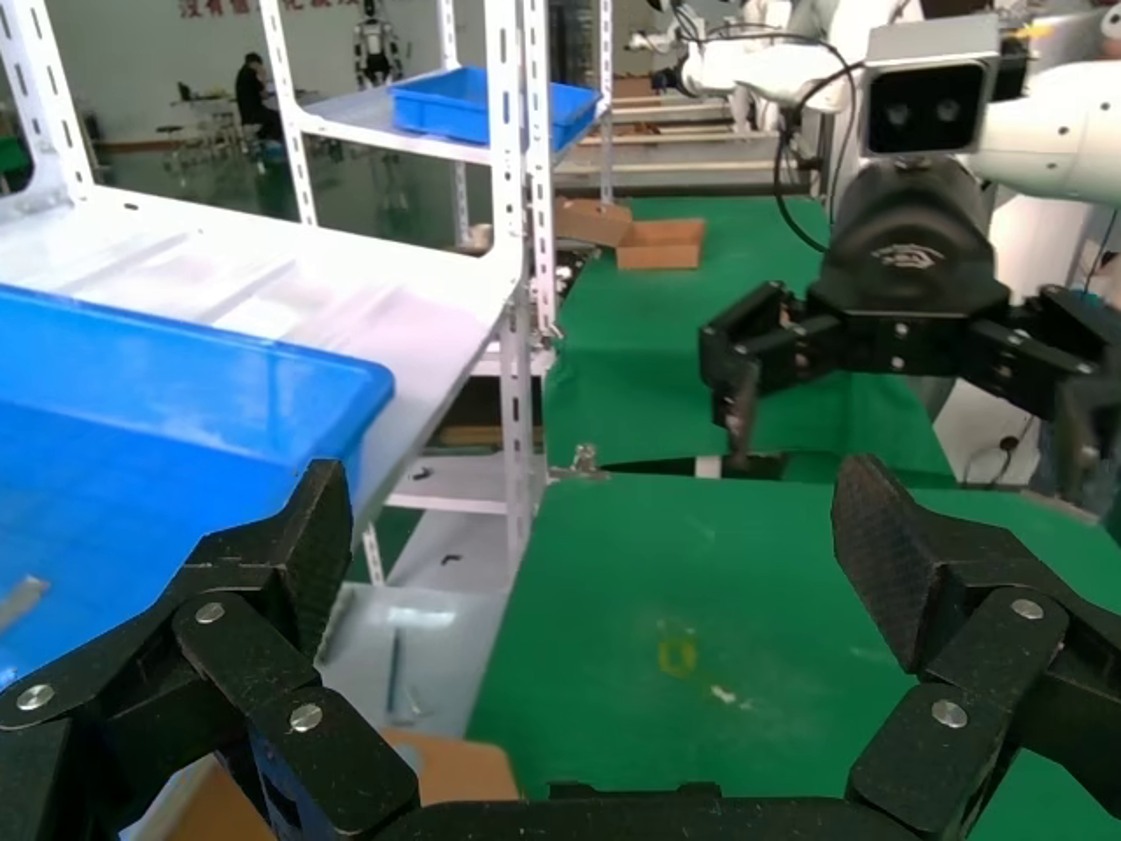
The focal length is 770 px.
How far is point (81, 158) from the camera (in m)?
0.746
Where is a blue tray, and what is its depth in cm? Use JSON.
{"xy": [37, 433], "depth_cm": 42.7}
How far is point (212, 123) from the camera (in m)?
5.508
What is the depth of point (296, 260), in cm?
70.7
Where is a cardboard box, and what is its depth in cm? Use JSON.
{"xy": [662, 244], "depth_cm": 166.1}
